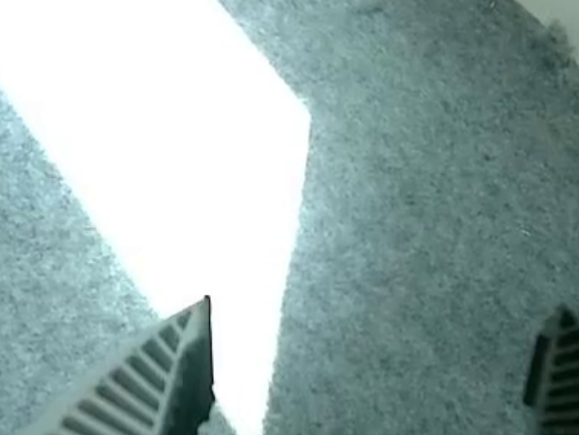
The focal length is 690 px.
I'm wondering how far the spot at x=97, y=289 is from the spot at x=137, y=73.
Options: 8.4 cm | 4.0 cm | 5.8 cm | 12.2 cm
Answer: 12.2 cm
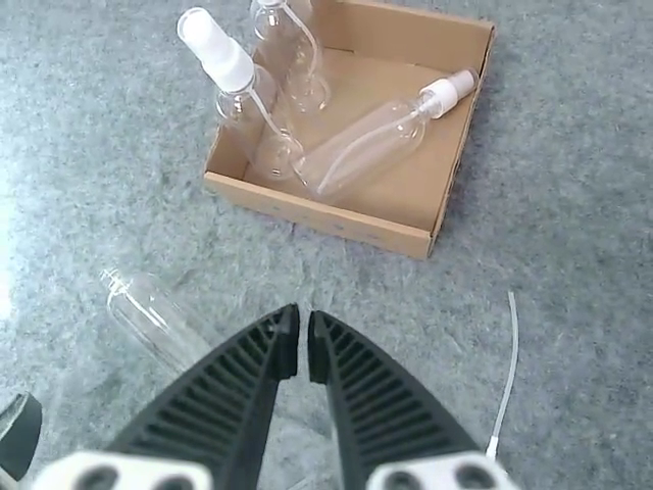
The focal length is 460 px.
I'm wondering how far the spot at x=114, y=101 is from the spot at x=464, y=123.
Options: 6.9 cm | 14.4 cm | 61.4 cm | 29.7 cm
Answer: 29.7 cm
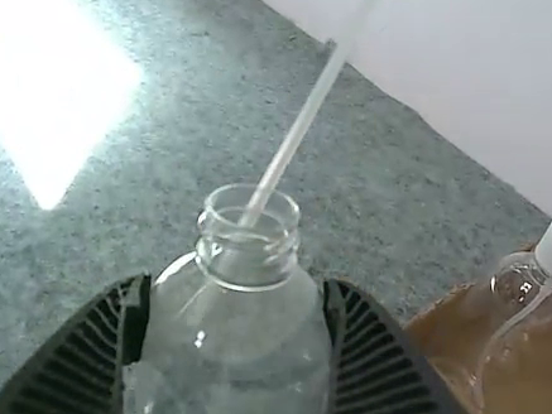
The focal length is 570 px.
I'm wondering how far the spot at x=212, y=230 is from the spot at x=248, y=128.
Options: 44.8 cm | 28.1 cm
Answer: 28.1 cm
